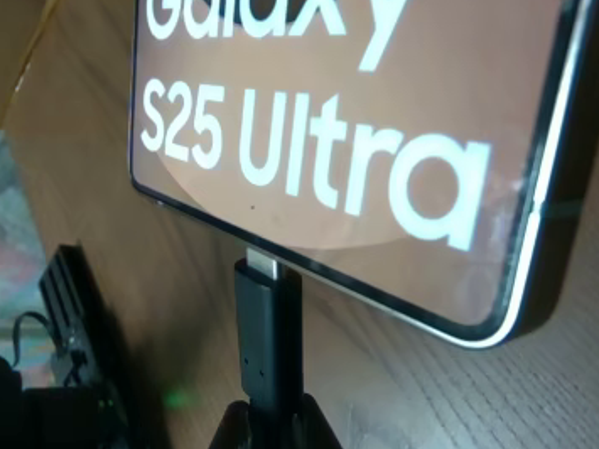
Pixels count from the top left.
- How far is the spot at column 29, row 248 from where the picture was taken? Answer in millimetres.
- ~990 millimeters
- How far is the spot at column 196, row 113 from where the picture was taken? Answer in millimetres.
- ~84 millimeters
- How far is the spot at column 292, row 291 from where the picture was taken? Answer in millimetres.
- ~83 millimeters
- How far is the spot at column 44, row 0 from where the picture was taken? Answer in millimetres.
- ~719 millimeters
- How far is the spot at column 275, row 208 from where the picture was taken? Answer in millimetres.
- ~73 millimeters
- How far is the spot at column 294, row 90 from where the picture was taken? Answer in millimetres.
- ~69 millimeters
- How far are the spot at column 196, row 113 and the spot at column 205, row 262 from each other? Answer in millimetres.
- ~356 millimeters
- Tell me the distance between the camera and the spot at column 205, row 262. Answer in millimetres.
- ~431 millimeters
